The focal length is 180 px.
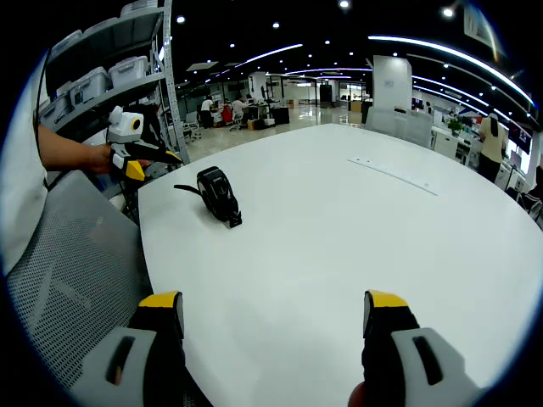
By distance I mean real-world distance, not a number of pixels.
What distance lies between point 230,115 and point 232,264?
17.375ft

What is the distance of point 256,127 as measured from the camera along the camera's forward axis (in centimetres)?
399.4

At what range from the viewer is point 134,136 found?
0.881 ft

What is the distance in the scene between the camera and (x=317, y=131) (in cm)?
84.2

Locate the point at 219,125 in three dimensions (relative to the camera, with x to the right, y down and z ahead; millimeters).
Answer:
(-1685, -2557, 4787)

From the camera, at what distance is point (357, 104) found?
464.5 cm

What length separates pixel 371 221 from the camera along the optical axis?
0.28 m

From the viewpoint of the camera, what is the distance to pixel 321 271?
0.693 feet

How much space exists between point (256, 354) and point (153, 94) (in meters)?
1.74

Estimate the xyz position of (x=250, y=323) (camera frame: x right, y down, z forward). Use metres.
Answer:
(-0.026, 0.122, 0.163)

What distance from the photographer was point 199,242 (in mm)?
269

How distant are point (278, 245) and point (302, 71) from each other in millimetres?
6825

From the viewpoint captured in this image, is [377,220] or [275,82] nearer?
[377,220]

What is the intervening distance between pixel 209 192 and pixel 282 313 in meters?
0.22

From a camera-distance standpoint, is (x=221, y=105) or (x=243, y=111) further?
(x=221, y=105)

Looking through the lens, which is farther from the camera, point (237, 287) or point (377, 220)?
point (377, 220)

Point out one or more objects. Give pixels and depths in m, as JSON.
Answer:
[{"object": "tape measure", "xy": [218, 193], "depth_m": 0.286}]

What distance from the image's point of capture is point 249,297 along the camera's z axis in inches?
7.51
